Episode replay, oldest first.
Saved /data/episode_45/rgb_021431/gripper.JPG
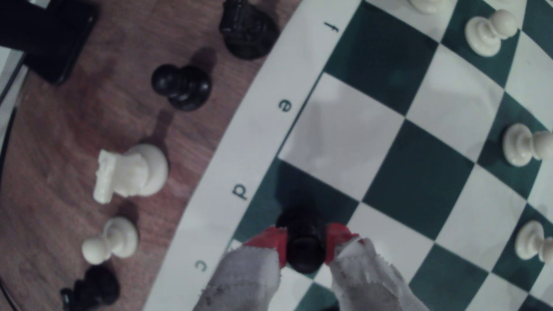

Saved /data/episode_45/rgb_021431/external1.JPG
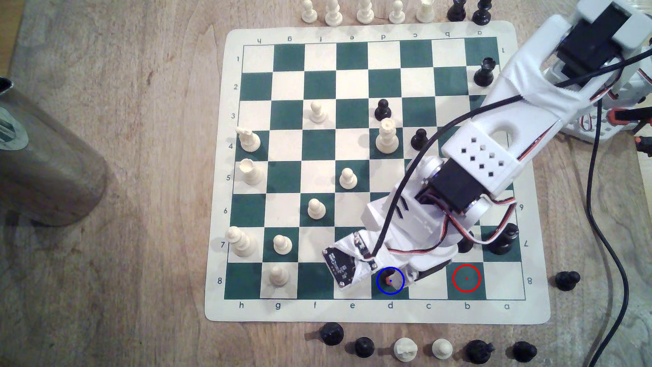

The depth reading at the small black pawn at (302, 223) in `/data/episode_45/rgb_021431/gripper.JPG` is 117 mm.
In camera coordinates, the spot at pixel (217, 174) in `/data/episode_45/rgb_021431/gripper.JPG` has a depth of 141 mm.
